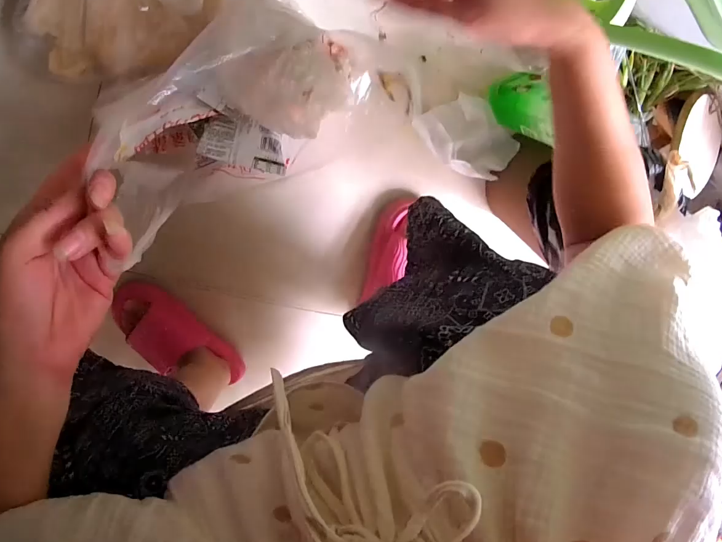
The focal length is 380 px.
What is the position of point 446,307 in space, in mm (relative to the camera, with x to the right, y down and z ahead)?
(60, 26, 262)

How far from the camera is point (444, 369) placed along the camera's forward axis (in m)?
0.20

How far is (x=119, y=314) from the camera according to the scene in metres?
0.48

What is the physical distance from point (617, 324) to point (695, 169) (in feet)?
1.79

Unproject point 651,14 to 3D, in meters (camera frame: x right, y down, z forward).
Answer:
(0.431, -0.377, 0.335)

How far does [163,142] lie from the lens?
1.226 feet

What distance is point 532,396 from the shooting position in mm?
166

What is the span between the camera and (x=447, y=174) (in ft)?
1.88

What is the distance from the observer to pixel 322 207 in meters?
0.55

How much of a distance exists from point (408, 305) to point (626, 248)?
16.5cm

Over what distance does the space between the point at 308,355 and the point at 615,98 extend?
0.56 m

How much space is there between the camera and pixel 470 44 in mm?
464

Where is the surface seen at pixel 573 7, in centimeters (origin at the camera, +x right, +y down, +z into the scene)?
(12.5, -15.6, 15.7)

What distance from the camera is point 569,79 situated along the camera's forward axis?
0.628 feet

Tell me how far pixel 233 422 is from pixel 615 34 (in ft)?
2.00

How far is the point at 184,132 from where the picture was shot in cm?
38.9

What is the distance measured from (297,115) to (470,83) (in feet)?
1.06

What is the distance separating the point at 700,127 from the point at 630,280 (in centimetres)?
51.9
